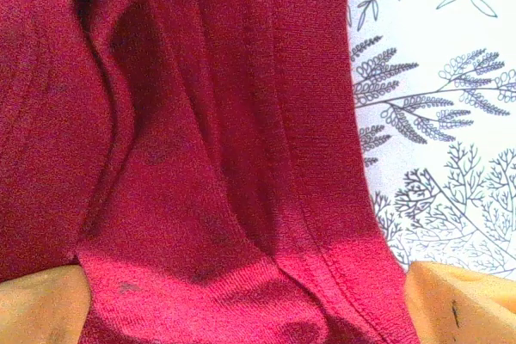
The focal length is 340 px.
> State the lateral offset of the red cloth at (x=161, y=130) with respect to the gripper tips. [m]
Roughly 0.023 meters to the left for the red cloth.
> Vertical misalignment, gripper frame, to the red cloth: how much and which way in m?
Target offset 0.040 meters up.
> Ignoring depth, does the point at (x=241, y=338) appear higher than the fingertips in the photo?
No.
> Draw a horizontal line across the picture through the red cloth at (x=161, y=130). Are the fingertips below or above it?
The fingertips appear below the red cloth at (x=161, y=130) in the picture.
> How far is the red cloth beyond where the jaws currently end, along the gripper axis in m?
Looks like 0.013 meters.
